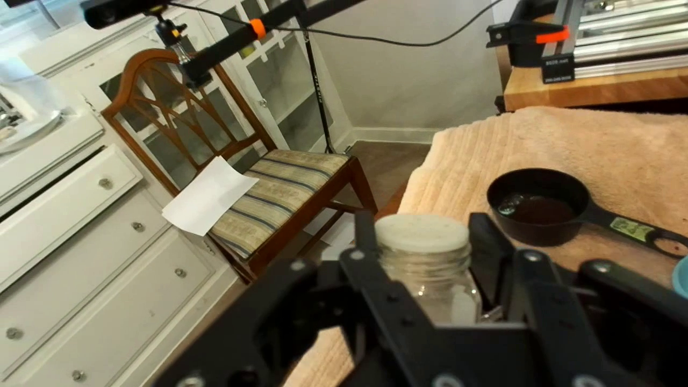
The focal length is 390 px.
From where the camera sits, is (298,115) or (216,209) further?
(298,115)

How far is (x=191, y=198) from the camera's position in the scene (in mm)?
1337

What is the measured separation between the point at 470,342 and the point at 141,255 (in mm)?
1505

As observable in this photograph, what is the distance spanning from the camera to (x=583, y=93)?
50.9 cm

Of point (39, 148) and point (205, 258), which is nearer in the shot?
point (39, 148)

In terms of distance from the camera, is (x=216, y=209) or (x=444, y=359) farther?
(x=216, y=209)

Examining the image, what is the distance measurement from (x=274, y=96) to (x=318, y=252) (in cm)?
80.2

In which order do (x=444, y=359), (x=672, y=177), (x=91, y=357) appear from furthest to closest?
(x=91, y=357)
(x=672, y=177)
(x=444, y=359)

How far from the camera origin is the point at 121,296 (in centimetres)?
135.3

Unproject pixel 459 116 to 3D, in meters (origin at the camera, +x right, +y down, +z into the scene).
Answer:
(0.512, -0.359, 1.795)

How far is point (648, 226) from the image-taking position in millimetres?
318

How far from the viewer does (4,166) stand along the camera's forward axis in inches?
42.19

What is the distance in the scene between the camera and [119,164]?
1.244 meters

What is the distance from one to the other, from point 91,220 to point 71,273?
0.587 ft

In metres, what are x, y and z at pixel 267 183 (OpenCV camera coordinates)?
(-0.271, -0.040, 1.345)

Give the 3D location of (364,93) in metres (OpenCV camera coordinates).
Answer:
(0.088, -0.518, 2.005)

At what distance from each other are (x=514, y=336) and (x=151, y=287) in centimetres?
156.3

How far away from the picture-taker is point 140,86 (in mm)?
1291

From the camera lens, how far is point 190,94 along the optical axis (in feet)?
4.586

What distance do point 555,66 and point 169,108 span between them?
1.239m

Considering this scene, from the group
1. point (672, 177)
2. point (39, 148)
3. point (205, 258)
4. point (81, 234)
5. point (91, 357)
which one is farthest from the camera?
point (205, 258)

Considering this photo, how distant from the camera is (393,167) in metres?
1.919

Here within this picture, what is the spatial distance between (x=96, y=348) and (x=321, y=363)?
50.76 inches
